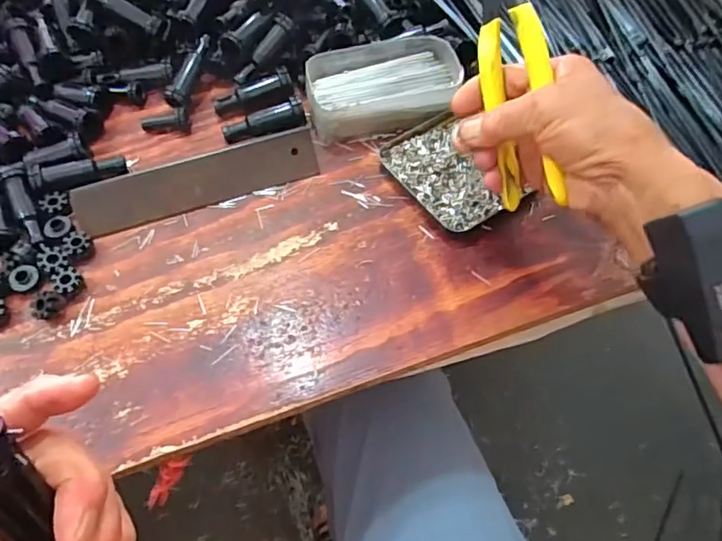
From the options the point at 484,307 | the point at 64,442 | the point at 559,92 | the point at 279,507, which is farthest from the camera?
the point at 279,507

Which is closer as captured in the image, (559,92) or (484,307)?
(559,92)

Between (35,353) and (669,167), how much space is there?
38.3 cm

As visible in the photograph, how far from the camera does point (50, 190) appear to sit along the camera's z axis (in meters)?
0.386

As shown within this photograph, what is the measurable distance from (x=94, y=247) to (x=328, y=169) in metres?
0.178

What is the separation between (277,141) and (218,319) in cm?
13.9

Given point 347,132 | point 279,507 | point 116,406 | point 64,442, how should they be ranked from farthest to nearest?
point 279,507
point 347,132
point 116,406
point 64,442

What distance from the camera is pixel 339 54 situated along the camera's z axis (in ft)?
1.451

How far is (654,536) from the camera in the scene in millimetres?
944

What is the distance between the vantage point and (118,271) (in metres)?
0.374

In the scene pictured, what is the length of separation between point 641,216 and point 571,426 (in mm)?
827

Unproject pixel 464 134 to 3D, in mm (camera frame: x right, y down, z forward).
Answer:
(63, -84, 343)

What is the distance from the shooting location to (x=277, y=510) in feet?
3.227

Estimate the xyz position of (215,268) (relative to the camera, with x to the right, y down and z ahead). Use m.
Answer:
(-0.100, -0.002, 0.380)

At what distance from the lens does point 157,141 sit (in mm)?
431

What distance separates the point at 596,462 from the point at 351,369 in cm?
82.1

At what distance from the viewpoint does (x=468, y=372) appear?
1132mm

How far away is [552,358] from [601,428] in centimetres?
14.1

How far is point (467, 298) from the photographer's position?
375mm

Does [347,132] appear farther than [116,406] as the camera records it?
Yes

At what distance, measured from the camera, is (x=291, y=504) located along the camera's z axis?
0.984 m

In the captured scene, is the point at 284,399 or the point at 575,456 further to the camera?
the point at 575,456

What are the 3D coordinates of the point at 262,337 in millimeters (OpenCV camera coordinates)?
(-64, 43, 357)
